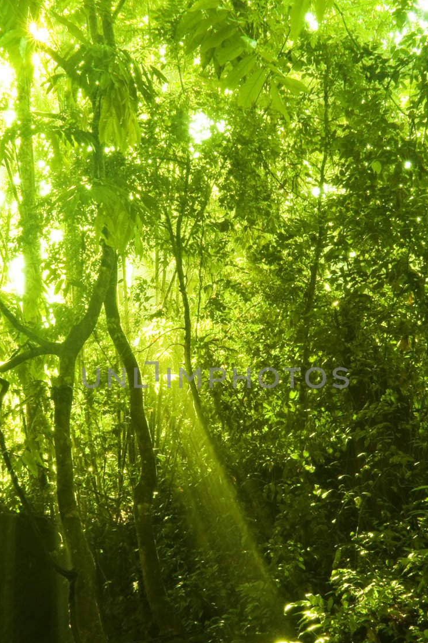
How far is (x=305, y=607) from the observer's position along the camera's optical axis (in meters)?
5.84

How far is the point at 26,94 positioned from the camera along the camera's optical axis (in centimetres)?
540

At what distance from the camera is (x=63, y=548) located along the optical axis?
7776 millimetres

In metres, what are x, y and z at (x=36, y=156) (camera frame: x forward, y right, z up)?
(6.83, -1.49, 1.39)

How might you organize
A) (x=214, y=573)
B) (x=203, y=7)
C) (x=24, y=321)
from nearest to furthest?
(x=203, y=7) → (x=24, y=321) → (x=214, y=573)

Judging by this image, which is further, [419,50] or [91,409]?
[91,409]

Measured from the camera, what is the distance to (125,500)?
770 centimetres

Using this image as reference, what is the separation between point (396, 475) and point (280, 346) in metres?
1.39

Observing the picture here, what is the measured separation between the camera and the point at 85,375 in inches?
282

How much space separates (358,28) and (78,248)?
3127mm

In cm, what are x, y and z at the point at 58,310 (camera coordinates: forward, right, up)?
(565, -109, 7)

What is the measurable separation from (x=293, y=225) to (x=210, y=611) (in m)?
3.39

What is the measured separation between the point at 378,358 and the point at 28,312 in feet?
8.09

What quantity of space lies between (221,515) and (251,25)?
4.19 m

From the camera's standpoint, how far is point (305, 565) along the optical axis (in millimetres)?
5960

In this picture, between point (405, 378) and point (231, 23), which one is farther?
point (405, 378)

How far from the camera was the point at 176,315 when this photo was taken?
7.21 metres

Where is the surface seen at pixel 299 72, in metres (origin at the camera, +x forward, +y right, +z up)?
(6.56, 0.69, 2.00)

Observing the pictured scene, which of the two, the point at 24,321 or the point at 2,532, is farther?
the point at 2,532

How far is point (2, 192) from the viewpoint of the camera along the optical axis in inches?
277

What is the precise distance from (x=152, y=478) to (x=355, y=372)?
216cm

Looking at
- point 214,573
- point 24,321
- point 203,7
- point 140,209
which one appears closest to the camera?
point 203,7

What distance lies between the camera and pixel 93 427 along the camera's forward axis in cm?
762
